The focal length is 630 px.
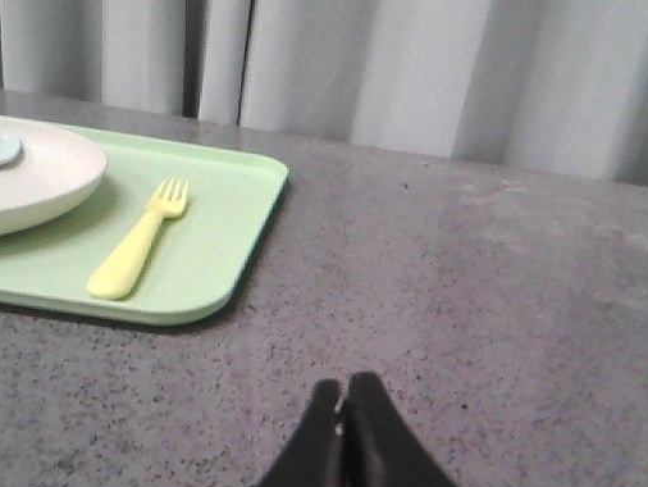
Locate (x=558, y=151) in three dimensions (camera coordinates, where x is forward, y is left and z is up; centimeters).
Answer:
(64.6, -24.2, 9.4)

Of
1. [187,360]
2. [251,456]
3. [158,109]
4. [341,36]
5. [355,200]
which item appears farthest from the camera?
[158,109]

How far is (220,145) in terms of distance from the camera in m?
0.61

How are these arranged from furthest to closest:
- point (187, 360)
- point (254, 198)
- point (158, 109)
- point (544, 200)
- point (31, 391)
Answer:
point (158, 109), point (544, 200), point (254, 198), point (187, 360), point (31, 391)

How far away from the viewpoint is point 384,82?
0.64m

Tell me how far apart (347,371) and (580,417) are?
111mm

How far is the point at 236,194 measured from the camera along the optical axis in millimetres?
490

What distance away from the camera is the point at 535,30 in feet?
1.96

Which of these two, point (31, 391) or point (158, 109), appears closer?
point (31, 391)

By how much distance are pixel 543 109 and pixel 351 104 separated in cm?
19.3

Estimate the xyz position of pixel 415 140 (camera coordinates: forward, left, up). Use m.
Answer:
(0.659, -0.096, 0.108)

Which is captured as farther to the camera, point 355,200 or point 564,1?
point 564,1

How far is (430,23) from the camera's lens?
0.61 m

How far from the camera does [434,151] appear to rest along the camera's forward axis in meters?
0.66

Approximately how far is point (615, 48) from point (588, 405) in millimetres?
423

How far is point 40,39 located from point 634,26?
1.945ft

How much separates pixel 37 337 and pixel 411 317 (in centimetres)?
19.2

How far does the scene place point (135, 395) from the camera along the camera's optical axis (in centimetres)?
27.1

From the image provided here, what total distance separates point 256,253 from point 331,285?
5.8 cm

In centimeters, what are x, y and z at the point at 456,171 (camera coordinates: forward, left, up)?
(62.7, -13.2, 7.2)

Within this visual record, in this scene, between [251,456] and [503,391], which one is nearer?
[251,456]

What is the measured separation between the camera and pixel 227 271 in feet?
1.23

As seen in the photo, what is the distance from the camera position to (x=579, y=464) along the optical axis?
0.863 ft
